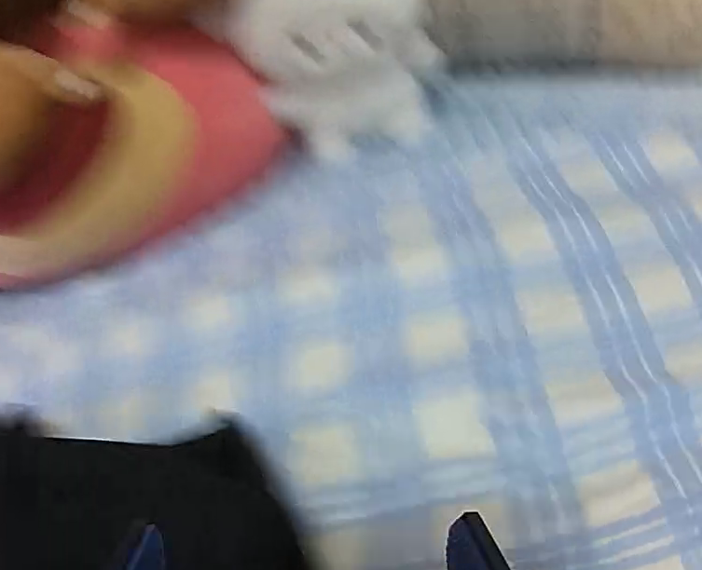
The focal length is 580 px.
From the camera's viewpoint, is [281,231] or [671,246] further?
[281,231]

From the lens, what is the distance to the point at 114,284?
0.379 meters

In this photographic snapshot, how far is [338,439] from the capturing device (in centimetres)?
24.1

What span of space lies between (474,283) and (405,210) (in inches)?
3.02

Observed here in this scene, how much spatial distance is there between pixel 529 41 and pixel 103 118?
0.310m

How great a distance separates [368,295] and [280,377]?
2.46 inches

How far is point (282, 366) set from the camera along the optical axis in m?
0.279

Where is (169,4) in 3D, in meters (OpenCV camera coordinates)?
(-0.115, -0.192, 0.338)

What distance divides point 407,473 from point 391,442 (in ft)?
0.057

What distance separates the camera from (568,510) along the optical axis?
0.186 meters

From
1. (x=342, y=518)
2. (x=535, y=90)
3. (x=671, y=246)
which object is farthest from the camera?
(x=535, y=90)

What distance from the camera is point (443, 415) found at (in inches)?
9.27

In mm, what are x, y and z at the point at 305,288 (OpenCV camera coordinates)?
(-25, 2, 313)

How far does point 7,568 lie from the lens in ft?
0.569

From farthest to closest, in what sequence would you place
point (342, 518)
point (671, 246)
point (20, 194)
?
point (20, 194), point (671, 246), point (342, 518)

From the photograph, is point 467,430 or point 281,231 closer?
point 467,430

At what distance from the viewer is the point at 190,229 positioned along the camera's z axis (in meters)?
0.397

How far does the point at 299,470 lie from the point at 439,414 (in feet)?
0.211

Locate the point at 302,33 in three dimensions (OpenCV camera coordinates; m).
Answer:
(-0.029, -0.167, 0.353)

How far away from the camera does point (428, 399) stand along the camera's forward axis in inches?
9.60

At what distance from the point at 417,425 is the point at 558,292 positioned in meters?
0.096

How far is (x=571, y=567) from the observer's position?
16.8cm

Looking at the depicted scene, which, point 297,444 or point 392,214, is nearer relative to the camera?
point 297,444
